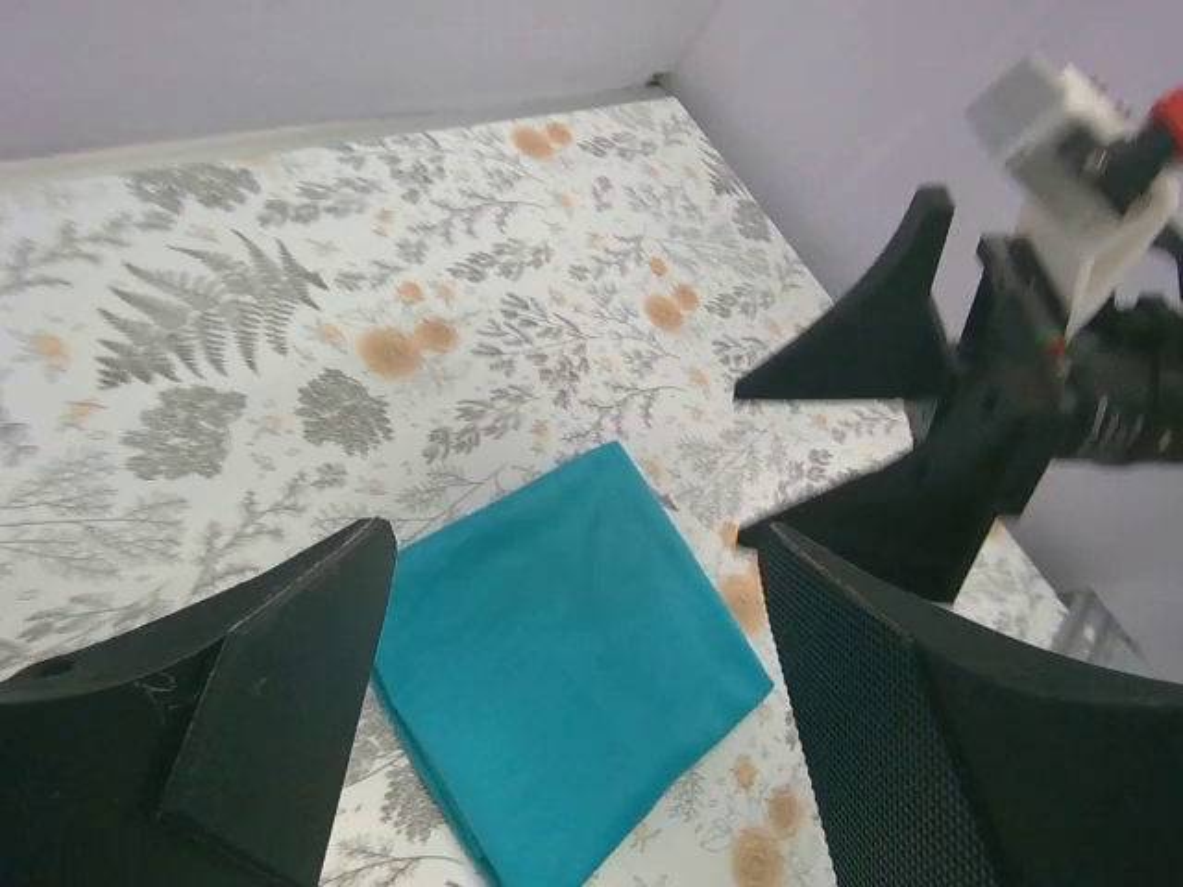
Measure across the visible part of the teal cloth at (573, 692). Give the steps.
True size: about 20.3 cm
Opposite edges: (466, 518), (647, 812)
Size in pixels = sqrt((647 - 466)^2 + (812 - 518)^2) = 345 px
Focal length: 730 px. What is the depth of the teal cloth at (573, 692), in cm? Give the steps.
Distance = focal length * true size / size in pixels = 730 * 20.3 / 345 = 43.0 cm
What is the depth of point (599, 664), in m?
0.451
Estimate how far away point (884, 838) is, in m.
0.088
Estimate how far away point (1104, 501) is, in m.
0.732
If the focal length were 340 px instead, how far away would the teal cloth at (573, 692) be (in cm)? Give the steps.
Distance = focal length * true size / size in pixels = 340 * 20.3 / 345 = 20.0 cm
